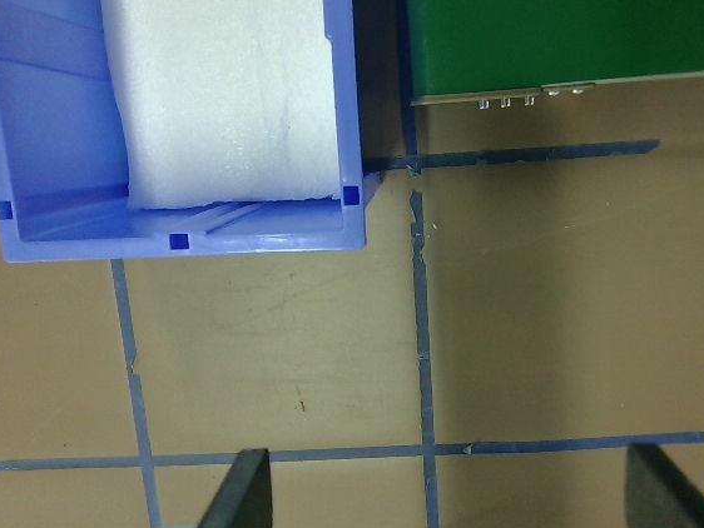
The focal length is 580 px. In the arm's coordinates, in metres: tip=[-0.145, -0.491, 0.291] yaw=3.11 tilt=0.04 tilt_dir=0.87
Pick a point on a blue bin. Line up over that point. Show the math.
Blue bin: pixel (59, 138)
Where the gripper would land: (425, 271)
Offset right in the picture ≈ -0.222 m
Offset up in the picture ≈ 0.103 m
Picture right, in the arm's axes = (cos(yaw), sin(yaw)) = (cos(3.11), sin(3.11)) = (-1.000, 0.032)
Picture up, in the arm's axes = (-sin(yaw), cos(yaw)) = (-0.032, -1.000)
Move = offset right * picture right + offset up * picture up = -0.222 * (-1.000, 0.032) + 0.103 * (-0.032, -1.000) = (0.219, -0.110) m
New position = tip + move = (-0.145, -0.491) + (0.219, -0.110) = (0.074, -0.601) m
Length of the move = sqrt(0.219^2 + (-0.110)^2) = 0.245 m
Lined up before the move (within 0.02 m)? 0.245 >= 0.02, so no
